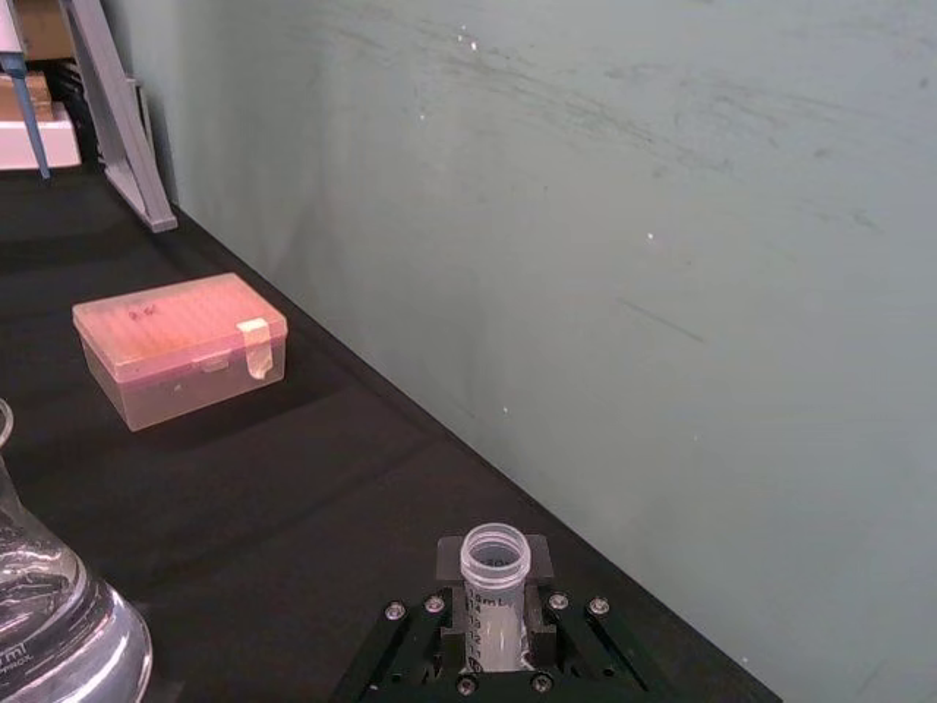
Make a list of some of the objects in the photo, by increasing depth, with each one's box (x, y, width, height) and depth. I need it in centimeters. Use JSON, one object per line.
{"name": "clear glass flask", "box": [0, 455, 152, 248], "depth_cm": 20.6}
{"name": "white plastic box", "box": [73, 274, 214, 157], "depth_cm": 36.7}
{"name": "gray metal stand", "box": [60, 0, 117, 233], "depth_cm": 56.5}

